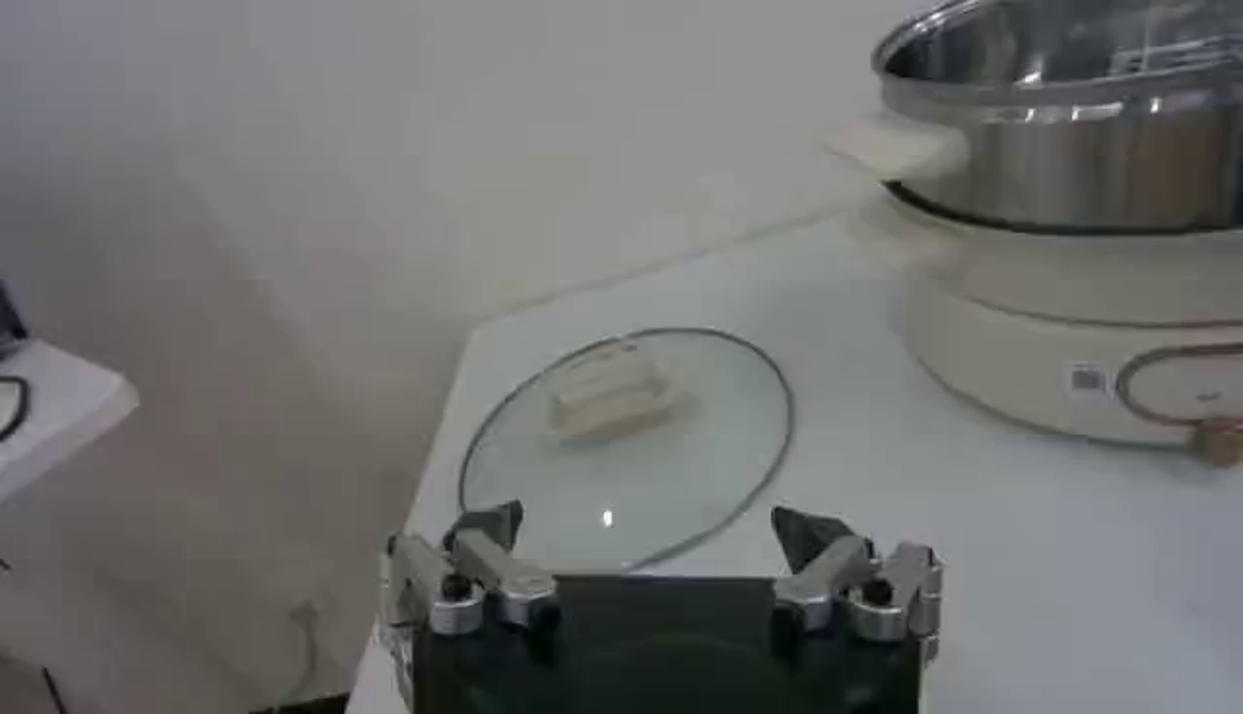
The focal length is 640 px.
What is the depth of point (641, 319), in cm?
68.2
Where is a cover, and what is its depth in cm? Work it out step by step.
Position in the image: (626, 447)
Endpoints: (459, 510), (789, 394)
Span in pixels = sqrt((789 - 459)^2 + (510 - 394)^2) = 350 px
Actual span: about 28.1 cm
Depth = focal length * actual span / span in pixels = 640 * 28.1 / 350 = 51.4 cm
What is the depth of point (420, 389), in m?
0.88
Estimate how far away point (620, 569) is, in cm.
42.8
